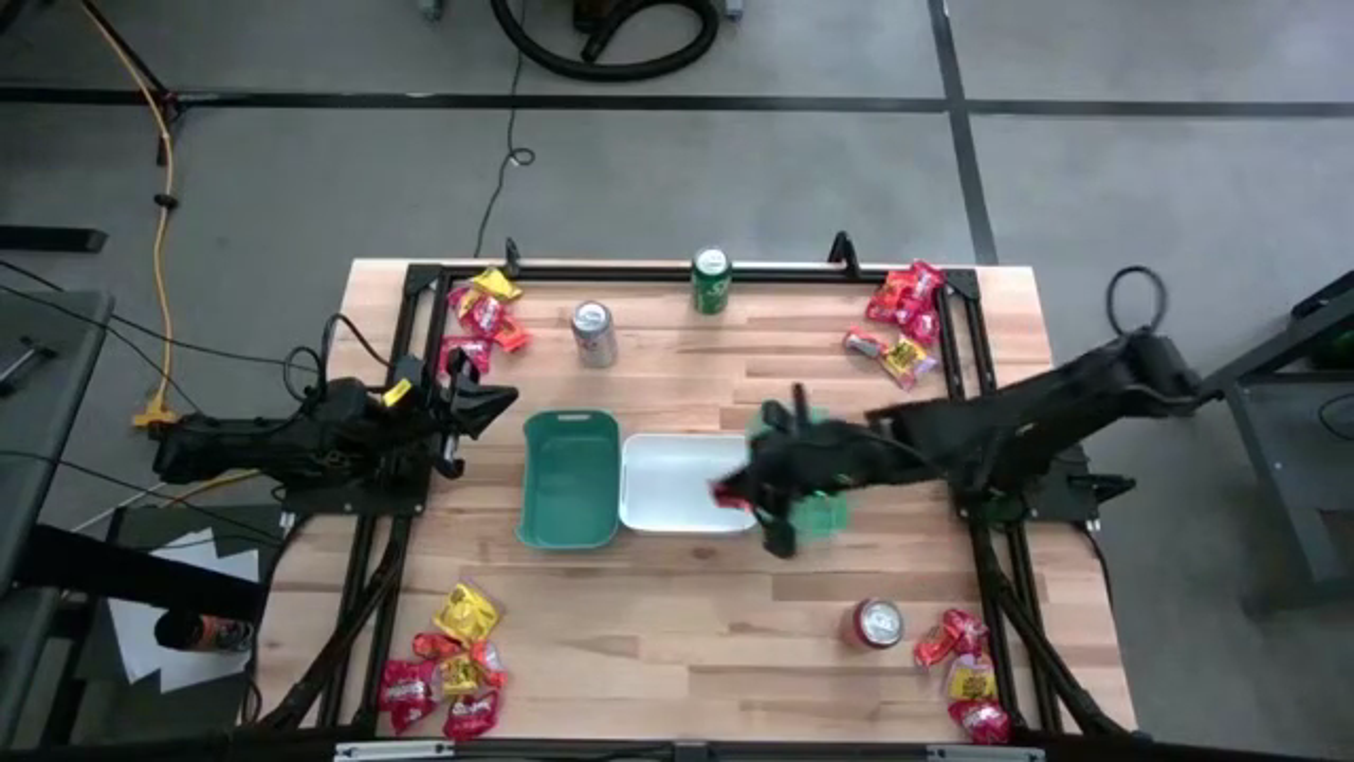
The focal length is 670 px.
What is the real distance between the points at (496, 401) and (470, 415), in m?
0.040
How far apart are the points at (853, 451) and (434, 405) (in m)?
0.499
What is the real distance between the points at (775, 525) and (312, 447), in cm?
58.2
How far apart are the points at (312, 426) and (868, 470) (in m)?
0.683
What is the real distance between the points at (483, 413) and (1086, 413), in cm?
71.3
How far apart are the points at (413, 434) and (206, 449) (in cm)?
28.3
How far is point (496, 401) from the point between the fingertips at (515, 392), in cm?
2.5
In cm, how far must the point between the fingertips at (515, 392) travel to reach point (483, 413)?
4.8
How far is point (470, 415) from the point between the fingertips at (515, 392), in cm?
6.3
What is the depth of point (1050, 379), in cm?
66.7
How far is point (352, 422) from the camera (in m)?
0.780
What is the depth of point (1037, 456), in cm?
85.6
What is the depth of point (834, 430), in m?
0.662
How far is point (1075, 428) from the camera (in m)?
0.789
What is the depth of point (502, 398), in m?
0.829
